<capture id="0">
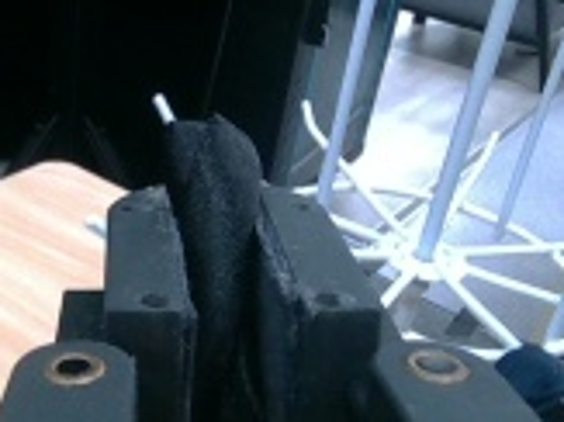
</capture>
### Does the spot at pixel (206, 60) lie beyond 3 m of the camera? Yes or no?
No.

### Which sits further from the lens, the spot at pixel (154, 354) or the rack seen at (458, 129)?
The rack seen at (458, 129).

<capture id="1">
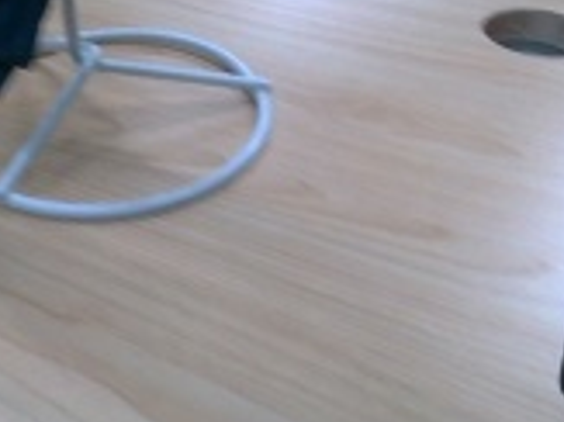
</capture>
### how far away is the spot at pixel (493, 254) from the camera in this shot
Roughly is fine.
Approx. 0.3 m.

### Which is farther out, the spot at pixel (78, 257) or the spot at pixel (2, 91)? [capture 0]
The spot at pixel (2, 91).

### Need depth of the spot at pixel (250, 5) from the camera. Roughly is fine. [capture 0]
Approx. 1.4 m.

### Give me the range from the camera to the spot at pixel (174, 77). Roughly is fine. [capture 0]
Approx. 1.5 m.

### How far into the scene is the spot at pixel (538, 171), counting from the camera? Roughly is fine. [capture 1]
Approx. 0.3 m.

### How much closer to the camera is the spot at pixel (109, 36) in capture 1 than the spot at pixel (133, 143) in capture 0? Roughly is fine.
1.3 m.

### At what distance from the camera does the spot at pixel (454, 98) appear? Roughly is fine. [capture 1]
Approx. 0.3 m.

